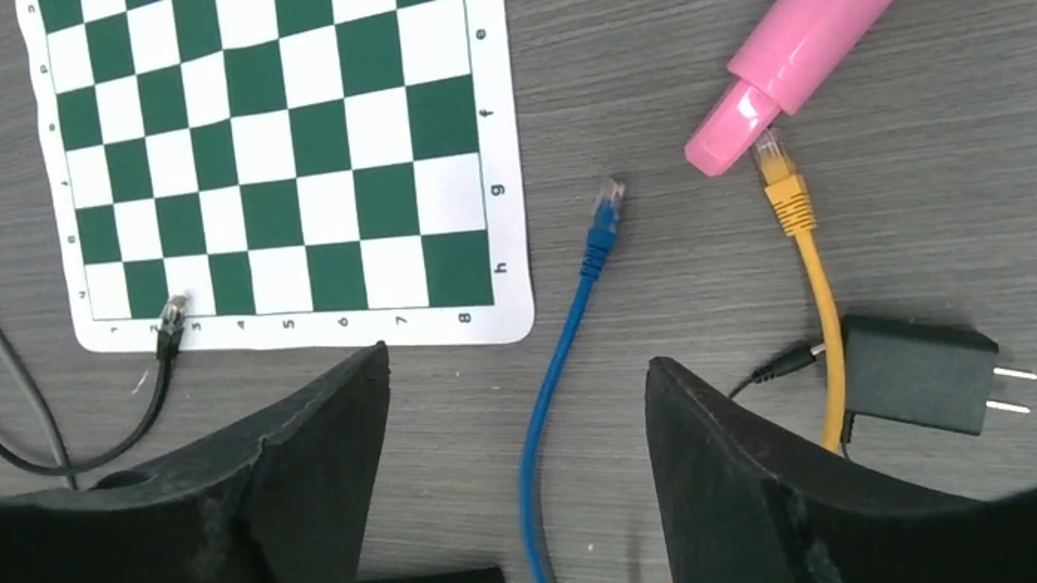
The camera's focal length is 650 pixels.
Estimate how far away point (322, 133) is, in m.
0.338
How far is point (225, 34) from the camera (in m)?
0.352
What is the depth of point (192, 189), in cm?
37.6
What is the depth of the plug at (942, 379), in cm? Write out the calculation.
Actual size ≈ 7.3 cm
Edge pixels: (847, 379), (1036, 379)
Size in pixels = 1036 - 847 = 189 px
Distance from the camera = focal length × actual size / size in pixels = 650 × 7.3 / 189 = 25.1 cm
